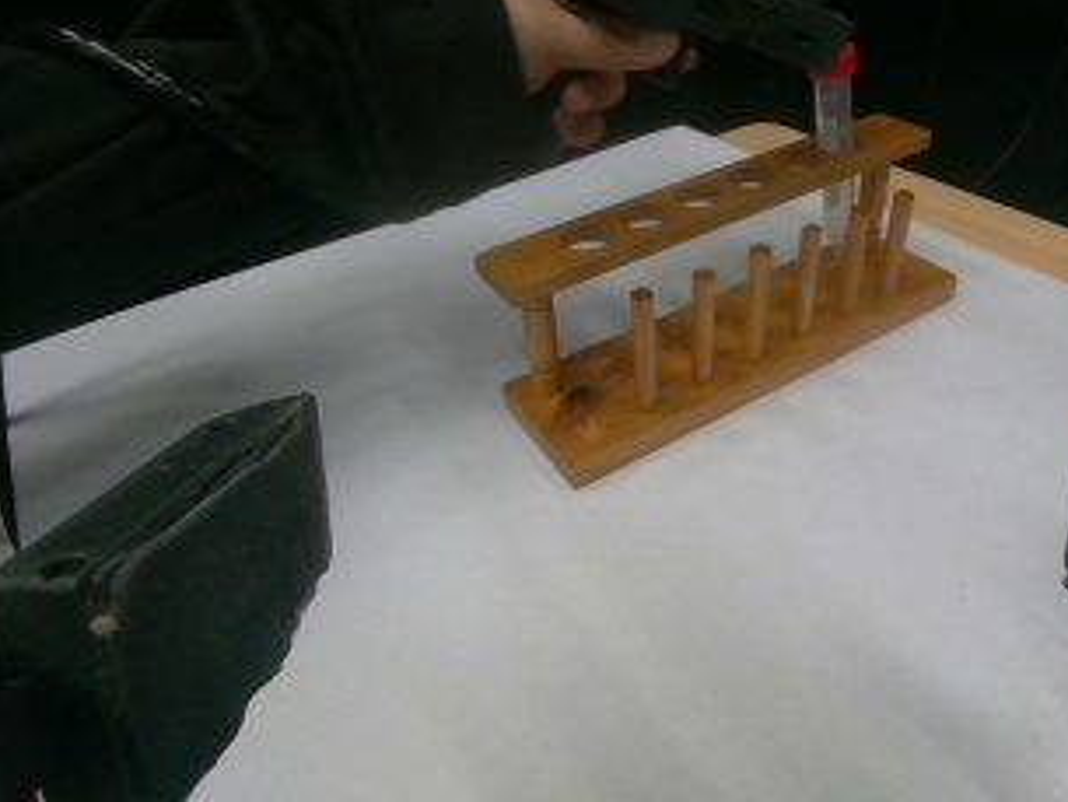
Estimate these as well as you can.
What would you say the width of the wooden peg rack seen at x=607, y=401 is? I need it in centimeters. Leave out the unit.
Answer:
10.5
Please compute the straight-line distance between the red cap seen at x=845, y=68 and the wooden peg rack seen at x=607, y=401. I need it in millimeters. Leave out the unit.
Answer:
187
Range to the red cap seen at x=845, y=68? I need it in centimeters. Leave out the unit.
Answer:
34.7
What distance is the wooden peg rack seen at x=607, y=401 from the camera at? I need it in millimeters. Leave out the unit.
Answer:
344
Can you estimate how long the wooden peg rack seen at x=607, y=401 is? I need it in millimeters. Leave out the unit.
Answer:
194
